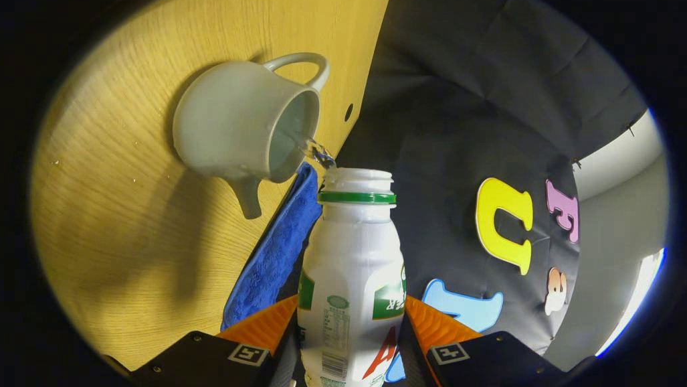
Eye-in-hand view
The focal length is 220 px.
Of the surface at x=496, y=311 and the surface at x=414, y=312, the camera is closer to the surface at x=414, y=312.
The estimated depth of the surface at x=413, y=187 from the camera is fifty-four centimetres.
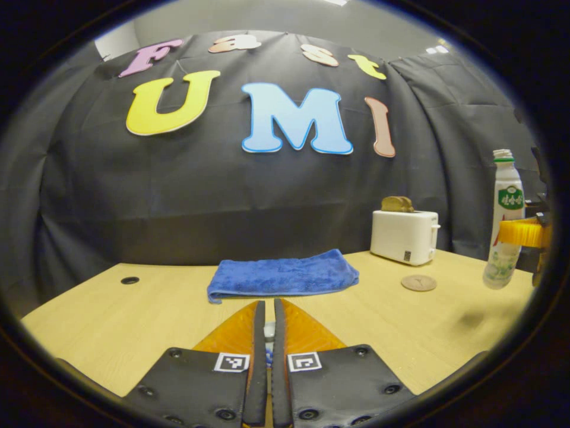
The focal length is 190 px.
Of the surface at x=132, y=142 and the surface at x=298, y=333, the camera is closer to the surface at x=298, y=333.
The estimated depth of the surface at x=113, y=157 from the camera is forty-two centimetres.
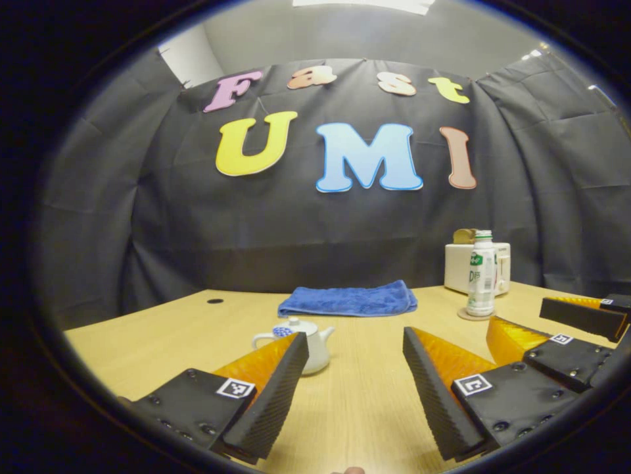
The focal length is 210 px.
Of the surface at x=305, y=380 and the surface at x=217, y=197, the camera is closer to the surface at x=305, y=380.
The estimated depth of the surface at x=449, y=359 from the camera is eight centimetres.
